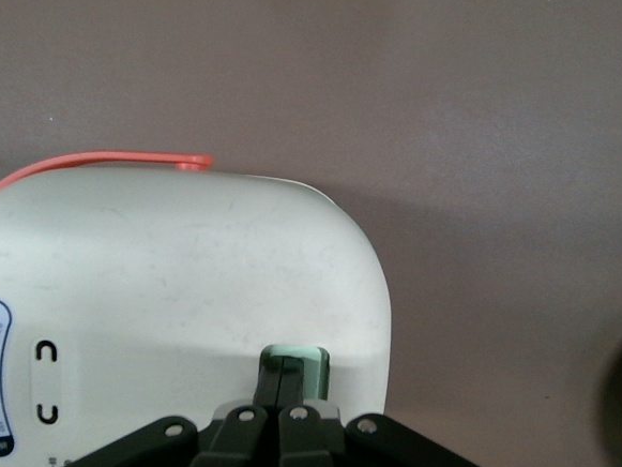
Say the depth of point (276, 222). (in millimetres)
149 mm

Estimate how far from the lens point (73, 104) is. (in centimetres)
31.8 cm

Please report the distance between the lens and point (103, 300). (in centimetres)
14.9 cm

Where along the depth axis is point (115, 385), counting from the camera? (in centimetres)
15.3 cm

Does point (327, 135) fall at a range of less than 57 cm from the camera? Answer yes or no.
yes

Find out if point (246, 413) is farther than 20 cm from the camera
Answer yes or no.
no

